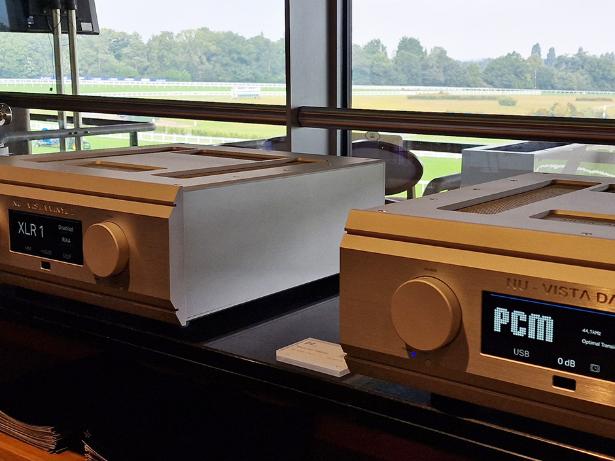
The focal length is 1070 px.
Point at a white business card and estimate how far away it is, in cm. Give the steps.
Position in the image: (315, 356)
Edge pixels: (277, 350), (349, 367)
Apparent size = sqrt((349 - 277)^2 + (367 - 350)^2) = 74 px
Real size: about 7.0 cm
Distance = focal length * real size / apparent size = 1070 * 7.0 / 74 = 101.2 cm
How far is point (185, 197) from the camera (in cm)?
100.7
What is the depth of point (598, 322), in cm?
77.9
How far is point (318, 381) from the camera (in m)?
0.968
